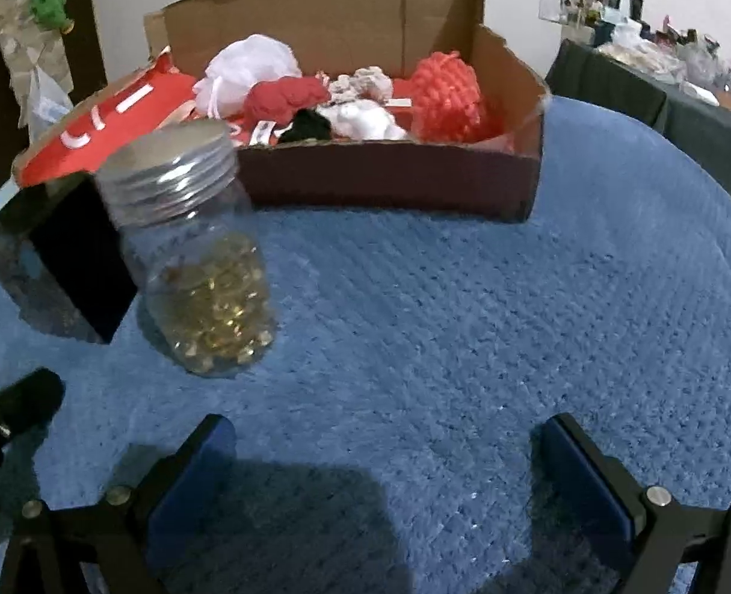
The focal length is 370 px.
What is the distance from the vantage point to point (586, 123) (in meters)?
0.295

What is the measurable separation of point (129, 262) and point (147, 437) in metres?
0.060

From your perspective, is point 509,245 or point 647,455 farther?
point 509,245

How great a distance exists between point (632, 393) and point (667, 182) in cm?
22.9

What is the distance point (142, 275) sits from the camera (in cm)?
9.3

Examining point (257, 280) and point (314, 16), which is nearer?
point (257, 280)

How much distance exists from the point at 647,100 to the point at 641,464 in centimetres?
79.2

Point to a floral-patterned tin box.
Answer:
(57, 268)

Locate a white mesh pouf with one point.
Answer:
[249, 69]

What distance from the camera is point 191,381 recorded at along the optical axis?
0.398 ft

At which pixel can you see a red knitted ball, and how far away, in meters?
(448,96), 0.200 meters

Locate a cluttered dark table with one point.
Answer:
(719,105)

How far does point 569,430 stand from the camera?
0.086 m

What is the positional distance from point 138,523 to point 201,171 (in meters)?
0.081

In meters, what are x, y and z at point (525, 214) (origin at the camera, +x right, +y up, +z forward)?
(0.080, 0.042, 0.170)

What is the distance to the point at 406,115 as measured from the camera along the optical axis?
275mm

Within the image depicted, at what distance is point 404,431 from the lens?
0.106 meters

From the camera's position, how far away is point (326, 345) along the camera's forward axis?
0.130 metres

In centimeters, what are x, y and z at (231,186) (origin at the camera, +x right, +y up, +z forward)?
(-3.7, 3.0, 9.4)

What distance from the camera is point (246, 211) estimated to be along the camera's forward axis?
105mm

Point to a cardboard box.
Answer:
(388,177)

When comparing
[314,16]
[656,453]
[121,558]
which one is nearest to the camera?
[121,558]
